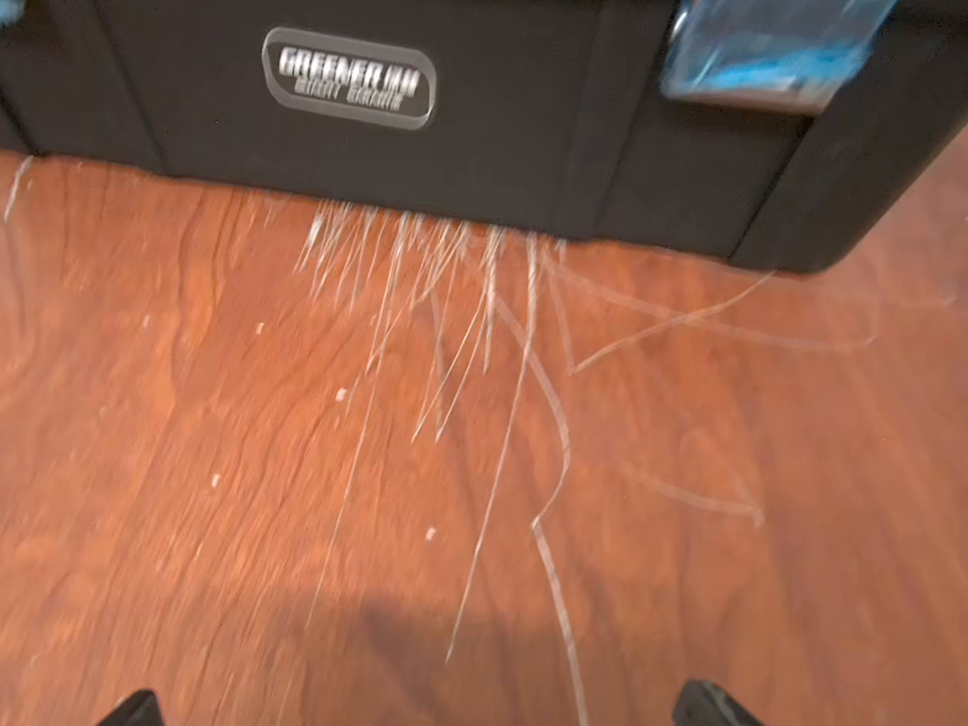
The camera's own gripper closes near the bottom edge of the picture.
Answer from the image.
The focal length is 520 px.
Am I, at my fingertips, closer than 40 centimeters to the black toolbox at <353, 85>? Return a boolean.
true
